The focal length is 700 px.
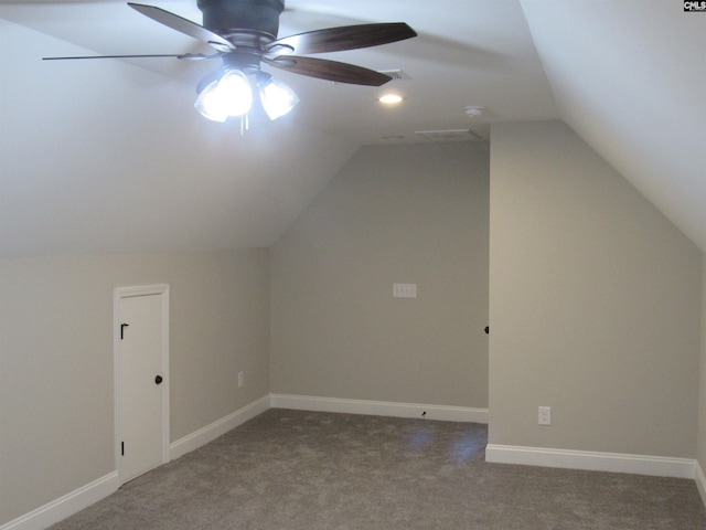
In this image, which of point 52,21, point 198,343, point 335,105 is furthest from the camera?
point 198,343

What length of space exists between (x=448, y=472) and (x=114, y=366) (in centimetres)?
223

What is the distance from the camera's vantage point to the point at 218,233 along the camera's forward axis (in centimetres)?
520

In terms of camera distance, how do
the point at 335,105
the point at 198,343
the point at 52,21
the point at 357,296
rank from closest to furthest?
the point at 52,21 < the point at 335,105 < the point at 198,343 < the point at 357,296

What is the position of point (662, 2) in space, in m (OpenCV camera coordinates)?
(0.62, -0.53, 1.41)

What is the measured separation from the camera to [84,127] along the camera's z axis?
3143 mm

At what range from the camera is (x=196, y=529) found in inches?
146

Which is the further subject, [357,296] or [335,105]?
[357,296]

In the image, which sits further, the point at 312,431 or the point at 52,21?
the point at 312,431

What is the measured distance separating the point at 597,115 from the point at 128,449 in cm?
333

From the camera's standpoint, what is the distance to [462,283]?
5.84 m

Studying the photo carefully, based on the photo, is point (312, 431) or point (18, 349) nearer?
point (18, 349)

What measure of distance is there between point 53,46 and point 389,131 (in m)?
2.85

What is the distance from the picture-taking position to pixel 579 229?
15.2ft

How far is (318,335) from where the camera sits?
6.25 m

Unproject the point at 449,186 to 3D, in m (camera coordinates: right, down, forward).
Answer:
(0.81, -0.66, 5.84)

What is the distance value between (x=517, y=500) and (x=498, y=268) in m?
1.51

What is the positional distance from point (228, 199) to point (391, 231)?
167cm

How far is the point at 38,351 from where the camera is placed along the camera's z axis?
11.9 feet

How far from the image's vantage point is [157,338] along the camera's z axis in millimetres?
4672

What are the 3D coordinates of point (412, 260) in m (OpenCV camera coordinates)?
(0.50, -0.04, 5.98)

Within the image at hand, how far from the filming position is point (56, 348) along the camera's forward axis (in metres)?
3.75

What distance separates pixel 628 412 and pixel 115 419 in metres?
3.25
